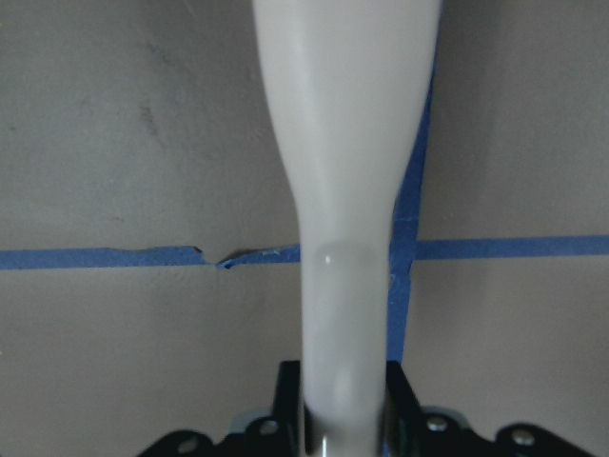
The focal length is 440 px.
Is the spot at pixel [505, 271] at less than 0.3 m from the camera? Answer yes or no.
Yes.
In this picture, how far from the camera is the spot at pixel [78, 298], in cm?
Approx. 20.1 cm.
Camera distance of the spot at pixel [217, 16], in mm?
Approx. 136 mm.
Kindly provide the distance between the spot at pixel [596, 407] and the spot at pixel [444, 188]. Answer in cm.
Approx. 16.9 cm.
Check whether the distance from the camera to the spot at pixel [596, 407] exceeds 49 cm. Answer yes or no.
No.
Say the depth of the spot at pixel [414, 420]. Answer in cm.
Approx. 11.7 cm.
